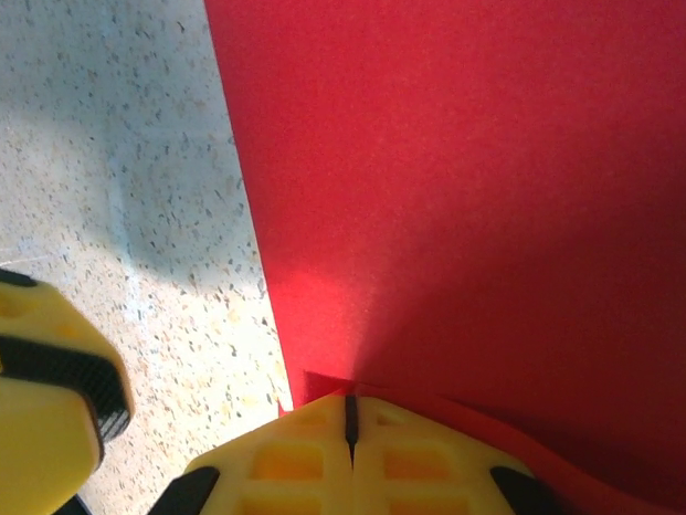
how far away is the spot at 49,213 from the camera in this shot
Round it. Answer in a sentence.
I'd say 21 centimetres.
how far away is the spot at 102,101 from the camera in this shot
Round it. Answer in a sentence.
I'd say 14 centimetres.
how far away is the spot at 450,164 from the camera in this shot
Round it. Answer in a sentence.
I'd say 7 centimetres.
